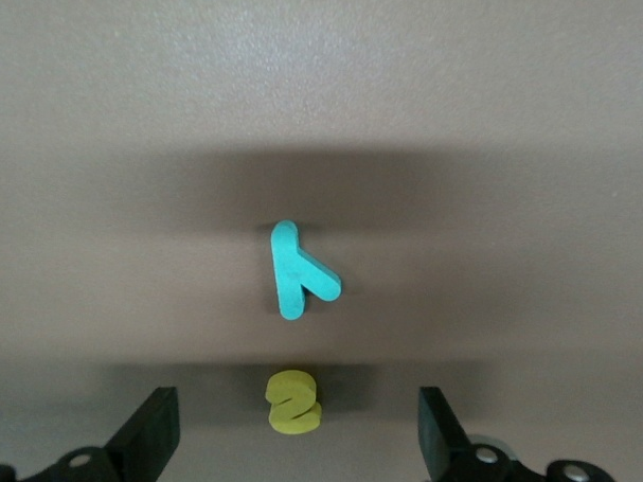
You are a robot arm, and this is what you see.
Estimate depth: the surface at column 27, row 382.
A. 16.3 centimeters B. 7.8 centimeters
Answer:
A.
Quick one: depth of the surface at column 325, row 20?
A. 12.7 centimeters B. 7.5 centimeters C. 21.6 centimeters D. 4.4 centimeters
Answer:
A.
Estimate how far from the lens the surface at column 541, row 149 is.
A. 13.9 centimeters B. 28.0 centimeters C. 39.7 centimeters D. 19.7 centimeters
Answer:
A.
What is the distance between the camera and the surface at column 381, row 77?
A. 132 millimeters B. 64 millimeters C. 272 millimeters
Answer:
A.
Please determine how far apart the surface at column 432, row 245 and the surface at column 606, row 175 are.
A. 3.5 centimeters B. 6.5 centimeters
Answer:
B.
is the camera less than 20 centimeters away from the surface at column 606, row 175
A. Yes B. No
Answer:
A.
